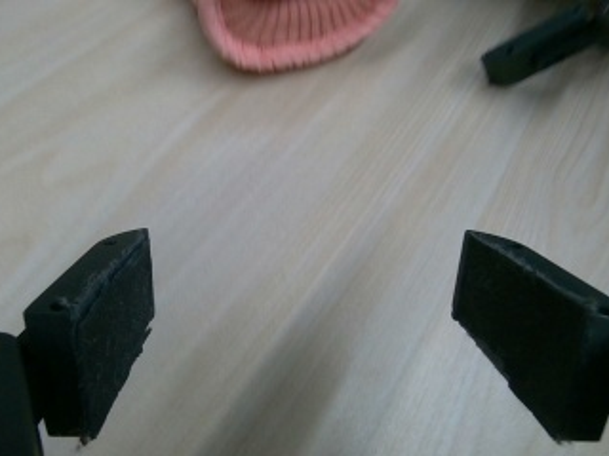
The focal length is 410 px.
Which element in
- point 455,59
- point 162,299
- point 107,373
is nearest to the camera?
point 107,373

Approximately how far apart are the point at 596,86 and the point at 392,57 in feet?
0.36

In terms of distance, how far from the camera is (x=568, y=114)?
0.21 meters

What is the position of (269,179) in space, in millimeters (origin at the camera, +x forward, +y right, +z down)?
(165, -14, -19)

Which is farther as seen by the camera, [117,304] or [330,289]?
[330,289]

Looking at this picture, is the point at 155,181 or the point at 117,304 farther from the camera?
the point at 155,181

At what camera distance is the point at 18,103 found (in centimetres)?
16.0

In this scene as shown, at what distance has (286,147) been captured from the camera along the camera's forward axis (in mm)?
175

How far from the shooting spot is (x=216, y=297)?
14.0cm

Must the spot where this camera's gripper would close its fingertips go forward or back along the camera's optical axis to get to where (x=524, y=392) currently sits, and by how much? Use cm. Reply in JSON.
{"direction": "back", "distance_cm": 3.7}

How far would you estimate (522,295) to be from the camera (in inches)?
2.99

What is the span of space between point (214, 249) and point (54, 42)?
12.7 cm

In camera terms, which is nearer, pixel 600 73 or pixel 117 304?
pixel 117 304

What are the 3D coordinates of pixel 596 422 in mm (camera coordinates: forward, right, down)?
(67, 44, 30)

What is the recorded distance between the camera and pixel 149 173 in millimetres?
156

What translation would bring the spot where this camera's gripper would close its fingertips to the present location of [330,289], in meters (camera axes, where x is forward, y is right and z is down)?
(0.035, 0.009, 0.015)

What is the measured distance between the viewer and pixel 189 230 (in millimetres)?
149

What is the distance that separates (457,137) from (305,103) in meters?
0.07

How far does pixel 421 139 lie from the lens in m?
0.19

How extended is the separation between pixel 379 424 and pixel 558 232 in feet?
0.36

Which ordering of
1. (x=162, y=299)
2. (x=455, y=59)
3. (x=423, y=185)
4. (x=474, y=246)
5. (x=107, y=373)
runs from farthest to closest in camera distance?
(x=455, y=59), (x=423, y=185), (x=162, y=299), (x=474, y=246), (x=107, y=373)

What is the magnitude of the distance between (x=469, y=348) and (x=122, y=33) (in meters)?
0.20

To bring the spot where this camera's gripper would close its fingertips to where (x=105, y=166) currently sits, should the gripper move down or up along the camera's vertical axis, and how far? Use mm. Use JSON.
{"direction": "up", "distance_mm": 32}

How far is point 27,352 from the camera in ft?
0.19

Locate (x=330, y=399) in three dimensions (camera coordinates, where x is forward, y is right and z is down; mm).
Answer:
(132, 8, 55)

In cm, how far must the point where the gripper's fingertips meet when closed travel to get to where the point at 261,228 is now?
4.5

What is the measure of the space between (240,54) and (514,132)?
132 millimetres
